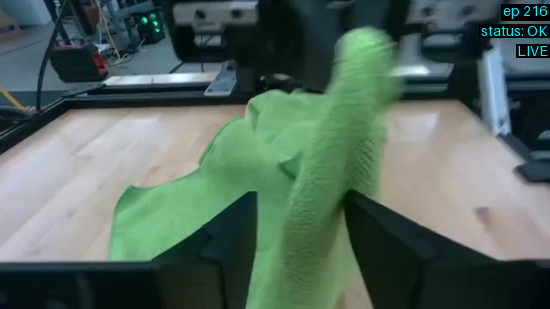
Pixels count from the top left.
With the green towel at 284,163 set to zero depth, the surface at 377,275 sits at -243 mm.
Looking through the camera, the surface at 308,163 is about 100 mm away.
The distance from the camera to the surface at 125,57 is 3690 mm.
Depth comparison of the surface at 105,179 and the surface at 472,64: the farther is the surface at 472,64.
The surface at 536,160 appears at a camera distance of 324 mm.
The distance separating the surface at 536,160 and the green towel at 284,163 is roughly 298 mm.
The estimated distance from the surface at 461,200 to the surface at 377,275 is 265 mm.
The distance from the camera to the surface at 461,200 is 288 mm.
